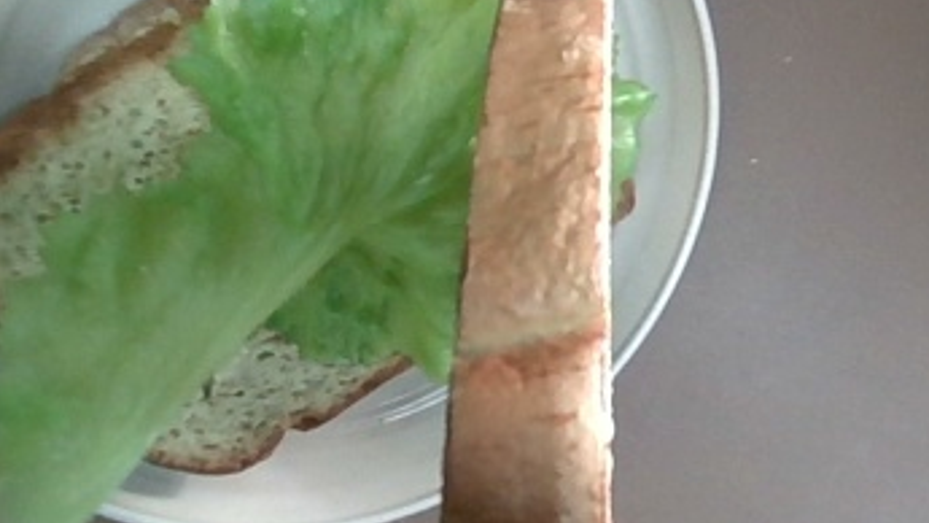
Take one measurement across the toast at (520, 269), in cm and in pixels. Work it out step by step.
Actual span ≈ 1.6 cm
Endpoints: (467, 269), (609, 269)
Span in the image = 609 - 467 = 142 px
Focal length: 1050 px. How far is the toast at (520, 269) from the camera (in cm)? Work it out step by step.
Distance = focal length × actual span / span in the image = 1050 × 1.6 / 142 = 11.8 cm
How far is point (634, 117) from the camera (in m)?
0.243
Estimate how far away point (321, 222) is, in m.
0.181
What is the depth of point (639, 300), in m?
0.300
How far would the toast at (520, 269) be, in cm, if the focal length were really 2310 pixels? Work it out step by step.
Distance = focal length × actual span / span in the image = 2310 × 1.6 / 142 = 26.0 cm
